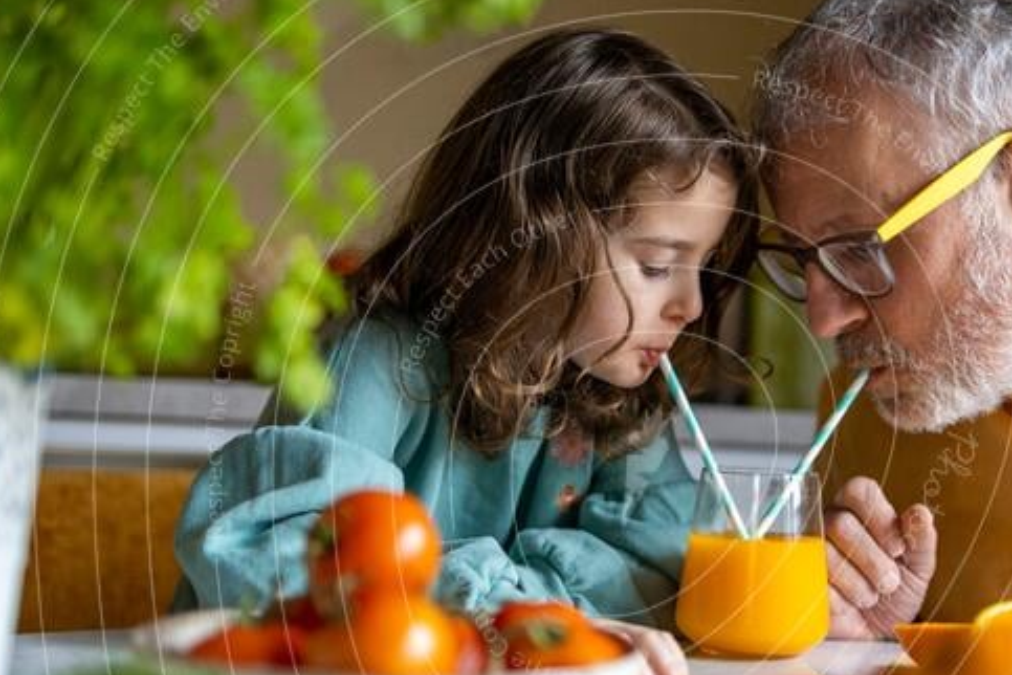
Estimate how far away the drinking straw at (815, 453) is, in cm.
68.6
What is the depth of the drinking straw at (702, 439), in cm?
67.8
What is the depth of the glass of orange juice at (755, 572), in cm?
68.3
